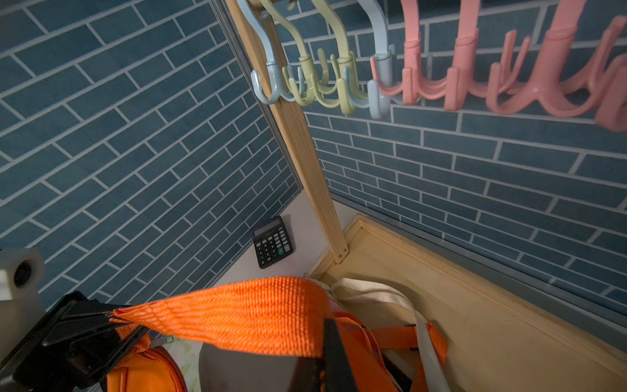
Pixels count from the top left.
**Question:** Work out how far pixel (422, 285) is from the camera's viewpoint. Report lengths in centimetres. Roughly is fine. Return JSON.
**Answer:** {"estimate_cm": 52}

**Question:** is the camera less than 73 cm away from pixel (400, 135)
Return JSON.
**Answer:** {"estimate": true}

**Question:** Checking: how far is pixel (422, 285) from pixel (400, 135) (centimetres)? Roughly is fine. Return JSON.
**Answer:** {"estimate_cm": 33}

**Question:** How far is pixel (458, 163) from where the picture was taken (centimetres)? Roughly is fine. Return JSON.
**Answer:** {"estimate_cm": 42}

